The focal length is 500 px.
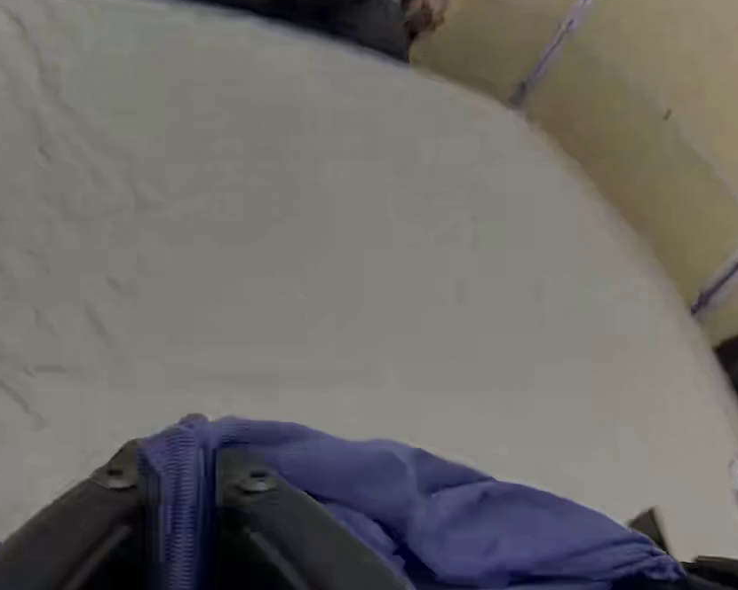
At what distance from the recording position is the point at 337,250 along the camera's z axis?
0.54 meters

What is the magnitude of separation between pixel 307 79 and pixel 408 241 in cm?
36.5

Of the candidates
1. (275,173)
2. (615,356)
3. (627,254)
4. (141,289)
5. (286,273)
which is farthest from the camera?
(627,254)

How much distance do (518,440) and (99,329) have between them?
41.7 cm

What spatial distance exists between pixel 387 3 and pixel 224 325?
1181 millimetres

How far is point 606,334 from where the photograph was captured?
767 mm

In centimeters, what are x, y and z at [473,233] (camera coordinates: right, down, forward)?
(15.2, -8.3, 72.4)

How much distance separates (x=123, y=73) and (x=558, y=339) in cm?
67.2

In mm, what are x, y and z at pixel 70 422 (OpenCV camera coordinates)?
(-188, 91, 285)

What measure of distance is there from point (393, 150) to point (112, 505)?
742 millimetres

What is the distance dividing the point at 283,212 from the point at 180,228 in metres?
0.13

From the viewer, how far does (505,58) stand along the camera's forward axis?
1.87 metres

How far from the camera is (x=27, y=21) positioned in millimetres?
508

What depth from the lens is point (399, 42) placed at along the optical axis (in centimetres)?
117.4

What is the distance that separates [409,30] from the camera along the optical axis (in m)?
1.32

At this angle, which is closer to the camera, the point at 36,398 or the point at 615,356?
the point at 36,398

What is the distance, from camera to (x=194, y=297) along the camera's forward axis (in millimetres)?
403

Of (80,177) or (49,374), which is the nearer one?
(49,374)

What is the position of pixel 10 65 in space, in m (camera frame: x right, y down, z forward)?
(-0.407, -0.271, 0.440)

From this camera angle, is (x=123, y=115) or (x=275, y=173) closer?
(x=123, y=115)

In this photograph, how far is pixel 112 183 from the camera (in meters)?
0.42

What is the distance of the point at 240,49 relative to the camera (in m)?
0.74

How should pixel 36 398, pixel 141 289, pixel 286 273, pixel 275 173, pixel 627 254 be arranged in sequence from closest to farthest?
pixel 36 398 < pixel 141 289 < pixel 286 273 < pixel 275 173 < pixel 627 254
